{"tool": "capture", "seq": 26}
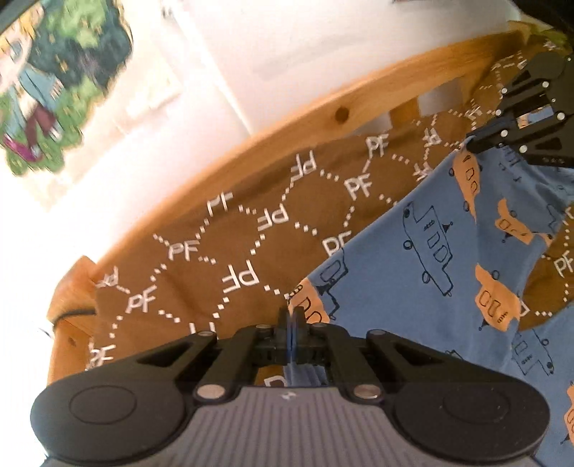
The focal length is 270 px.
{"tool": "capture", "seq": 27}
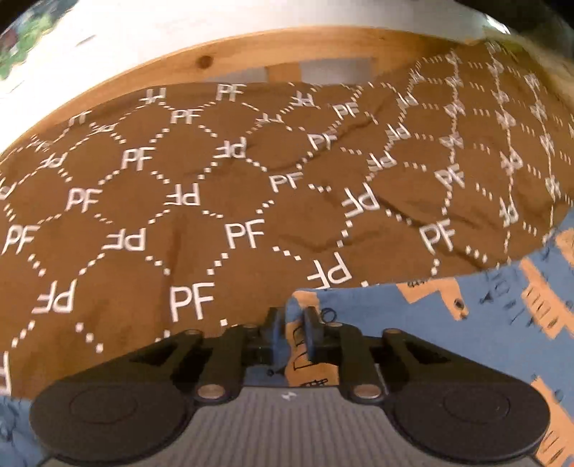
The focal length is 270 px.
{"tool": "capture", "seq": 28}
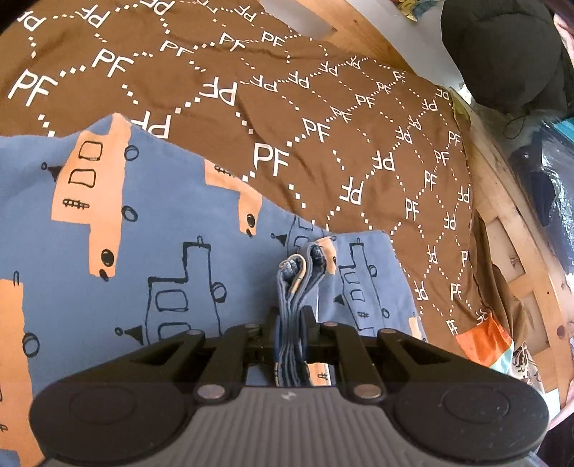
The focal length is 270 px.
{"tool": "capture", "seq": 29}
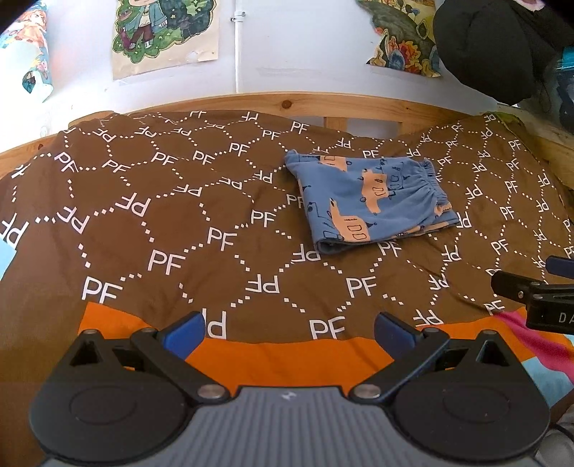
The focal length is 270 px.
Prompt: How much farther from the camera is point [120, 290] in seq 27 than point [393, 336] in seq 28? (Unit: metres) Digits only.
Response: 0.069

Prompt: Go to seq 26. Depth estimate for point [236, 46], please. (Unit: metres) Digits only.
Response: 0.264

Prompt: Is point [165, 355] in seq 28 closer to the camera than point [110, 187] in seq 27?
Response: yes

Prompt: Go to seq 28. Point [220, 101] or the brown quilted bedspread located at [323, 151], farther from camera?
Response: brown quilted bedspread located at [323, 151]

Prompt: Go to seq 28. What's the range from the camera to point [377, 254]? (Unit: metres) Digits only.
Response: 0.228

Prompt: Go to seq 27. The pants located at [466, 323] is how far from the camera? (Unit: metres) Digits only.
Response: 0.145

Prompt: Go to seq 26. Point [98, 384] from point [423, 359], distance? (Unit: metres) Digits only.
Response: 0.099

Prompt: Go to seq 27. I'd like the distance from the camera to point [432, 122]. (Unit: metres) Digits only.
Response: 0.269

